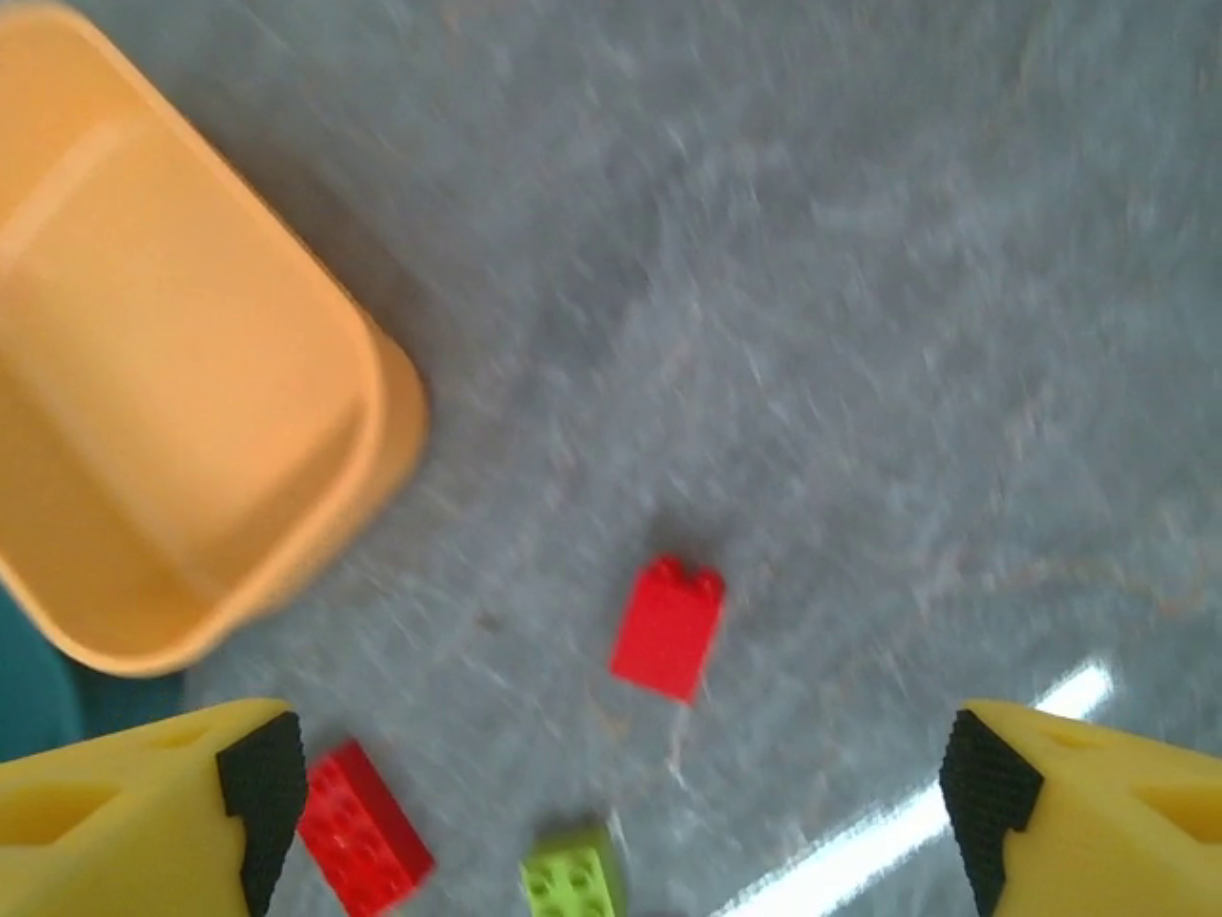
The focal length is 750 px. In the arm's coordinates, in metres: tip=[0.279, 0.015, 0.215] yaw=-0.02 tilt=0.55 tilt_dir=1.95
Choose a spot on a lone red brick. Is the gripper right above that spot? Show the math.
Lone red brick: pixel (667, 627)
Going straight down, the gripper lands at: (742, 567)
Error right in the image ≈ -0.024 m
Error up in the image ≈ -0.017 m
Image right, in the arm's axes = (cos(yaw), sin(yaw)) = (cos(-0.02), sin(-0.02)) = (1.000, -0.020)
Image up, in the arm's axes = (-sin(yaw), cos(yaw)) = (0.020, 1.000)
Move = error right · image right + error up · image up = -0.024 · (1.000, -0.020) + (-0.017) · (0.020, 1.000) = (-0.024, -0.017) m
New position = tip + move = (0.279, 0.015) + (-0.024, -0.017) = (0.255, -0.002) m
Length of the move = √((-0.024)² + (-0.017)²) = 0.029 m
Lined up (within 0.02 m)? 0.029 ≥ 0.02, so no
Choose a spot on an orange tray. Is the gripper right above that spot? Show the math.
Orange tray: pixel (172, 421)
Going straight down, the gripper lands at: (742, 567)
Error right in the image ≈ -0.248 m
Error up in the image ≈ 0.062 m
Image right, in the arm's axes = (cos(yaw), sin(yaw)) = (cos(-0.02), sin(-0.02)) = (1.000, -0.020)
Image up, in the arm's axes = (-sin(yaw), cos(yaw)) = (0.020, 1.000)
Move = error right · image right + error up · image up = -0.248 · (1.000, -0.020) + 0.062 · (0.020, 1.000) = (-0.247, 0.067) m
New position = tip + move = (0.279, 0.015) + (-0.247, 0.067) = (0.032, 0.082) m
Length of the move = √((-0.247)² + 0.067²) = 0.256 m
Lined up (within 0.02 m)? 0.256 ≥ 0.02, so no
